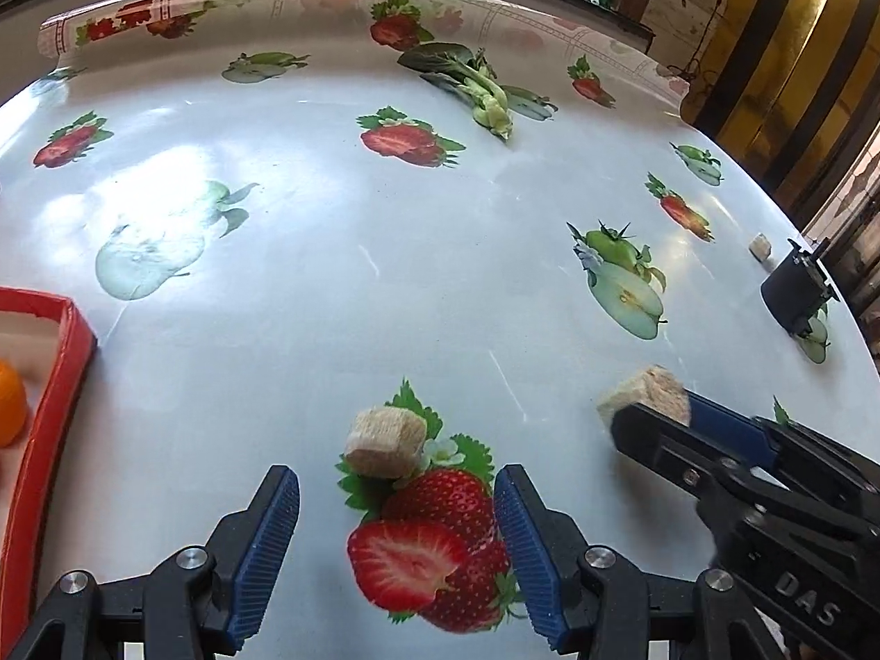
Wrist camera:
Query: Tell me the width of the beige chunk at column 387, row 435 in the real world. Measure in metres.
Result: 0.024m
